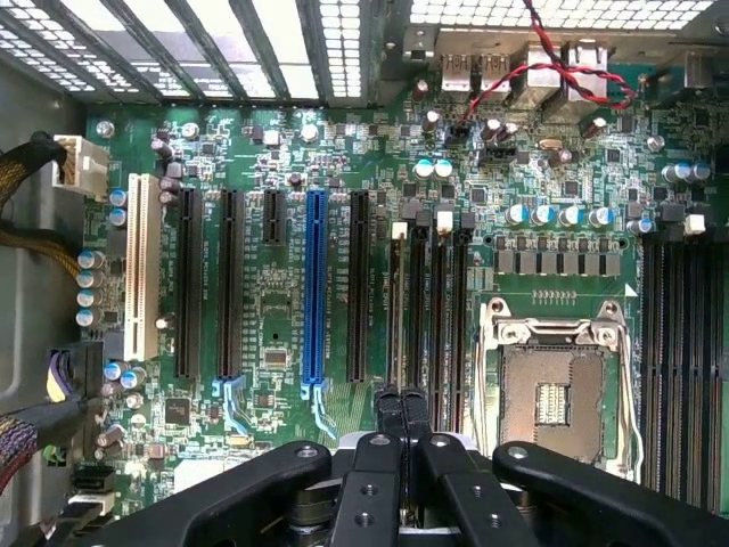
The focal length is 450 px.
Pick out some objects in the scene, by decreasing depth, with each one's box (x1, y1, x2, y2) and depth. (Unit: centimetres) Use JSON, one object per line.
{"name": "black expansion slot", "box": [640, 238, 727, 512], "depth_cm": 21.6}
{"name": "black expansion slot", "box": [387, 224, 407, 389], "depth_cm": 21.6}
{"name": "black memory slot", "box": [661, 244, 685, 499], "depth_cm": 21.4}
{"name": "green motherboard", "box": [84, 66, 729, 515], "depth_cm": 21.3}
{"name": "black memory slot", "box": [428, 232, 450, 431], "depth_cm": 21.2}
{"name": "black memory slot", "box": [640, 242, 663, 490], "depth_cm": 21.1}
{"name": "black expansion slot", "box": [346, 190, 370, 382], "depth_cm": 21.1}
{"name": "blue expansion slot", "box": [302, 190, 328, 386], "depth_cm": 21.0}
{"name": "white plastic connector", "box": [68, 491, 115, 516], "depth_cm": 21.0}
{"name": "black expansion slot", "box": [175, 188, 203, 378], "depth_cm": 20.9}
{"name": "black expansion slot", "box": [262, 189, 287, 245], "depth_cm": 20.9}
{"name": "black expansion slot", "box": [216, 189, 245, 379], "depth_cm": 20.7}
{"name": "black memory slot", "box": [407, 227, 428, 387], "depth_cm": 20.5}
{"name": "black memory slot", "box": [449, 229, 472, 433], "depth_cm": 20.5}
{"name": "white plastic connector", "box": [124, 173, 162, 361], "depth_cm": 20.2}
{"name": "white plastic connector", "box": [685, 214, 706, 236], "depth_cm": 19.9}
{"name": "white plastic connector", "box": [436, 211, 453, 236], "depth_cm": 19.9}
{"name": "white plastic connector", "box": [52, 134, 109, 202], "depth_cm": 19.6}
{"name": "white plastic connector", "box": [391, 222, 408, 240], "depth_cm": 19.6}

